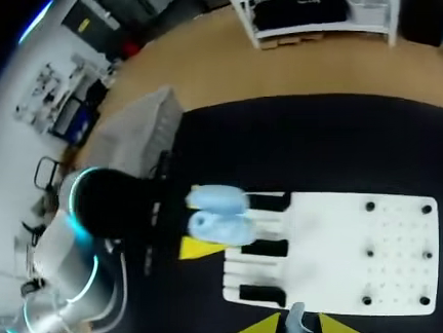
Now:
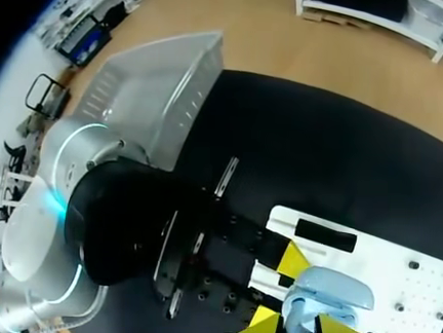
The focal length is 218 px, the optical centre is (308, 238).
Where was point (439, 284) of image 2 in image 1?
[412, 220]
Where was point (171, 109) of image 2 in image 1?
[148, 149]
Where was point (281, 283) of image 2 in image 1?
[243, 250]
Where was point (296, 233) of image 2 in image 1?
[248, 208]
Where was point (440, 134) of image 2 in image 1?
hidden
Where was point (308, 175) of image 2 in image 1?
[254, 163]
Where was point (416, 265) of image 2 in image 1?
[372, 206]
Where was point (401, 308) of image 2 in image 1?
[372, 254]
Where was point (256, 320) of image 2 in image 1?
[186, 250]
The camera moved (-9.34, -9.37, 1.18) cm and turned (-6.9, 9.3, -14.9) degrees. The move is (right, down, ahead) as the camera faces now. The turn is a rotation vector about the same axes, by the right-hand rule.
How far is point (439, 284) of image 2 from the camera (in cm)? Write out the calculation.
In image 1: (412, 220)
Lens distortion: too large to triangulate
Estimated depth ≈ 27.3 cm
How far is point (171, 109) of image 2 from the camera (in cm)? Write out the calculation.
In image 1: (148, 149)
Lens distortion: too large to triangulate
Estimated depth ≈ 19.7 cm
